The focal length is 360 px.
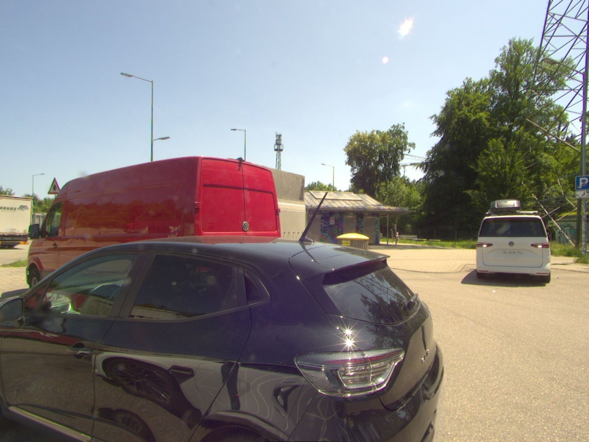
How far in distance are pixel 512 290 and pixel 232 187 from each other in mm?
7570

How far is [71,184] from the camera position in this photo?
753 centimetres

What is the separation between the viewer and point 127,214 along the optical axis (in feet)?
19.5

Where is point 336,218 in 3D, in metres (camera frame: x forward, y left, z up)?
(29.63, -3.45, 0.15)

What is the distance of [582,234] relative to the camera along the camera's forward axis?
34.2 m

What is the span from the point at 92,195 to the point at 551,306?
898cm

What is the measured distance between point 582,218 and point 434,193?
1794cm

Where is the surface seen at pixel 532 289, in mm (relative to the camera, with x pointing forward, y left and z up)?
(8937, -6021, -1664)

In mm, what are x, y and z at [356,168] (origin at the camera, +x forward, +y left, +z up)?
(68244, -11782, 9519)

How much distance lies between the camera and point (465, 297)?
7895 millimetres

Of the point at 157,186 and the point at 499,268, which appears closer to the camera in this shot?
the point at 157,186

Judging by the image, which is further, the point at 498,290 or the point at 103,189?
the point at 498,290

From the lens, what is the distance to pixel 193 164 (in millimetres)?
5090

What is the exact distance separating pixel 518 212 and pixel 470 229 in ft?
135

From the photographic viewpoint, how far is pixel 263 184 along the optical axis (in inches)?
235

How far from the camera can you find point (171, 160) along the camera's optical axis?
5.42 m

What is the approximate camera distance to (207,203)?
200 inches

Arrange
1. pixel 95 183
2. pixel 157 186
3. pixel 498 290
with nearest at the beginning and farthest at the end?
pixel 157 186, pixel 95 183, pixel 498 290

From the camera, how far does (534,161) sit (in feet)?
157

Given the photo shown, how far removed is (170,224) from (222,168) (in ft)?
3.48

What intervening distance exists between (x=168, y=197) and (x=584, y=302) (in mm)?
8240

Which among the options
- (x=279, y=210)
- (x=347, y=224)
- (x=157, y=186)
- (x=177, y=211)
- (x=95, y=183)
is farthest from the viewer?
(x=347, y=224)

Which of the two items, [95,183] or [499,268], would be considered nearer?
[95,183]
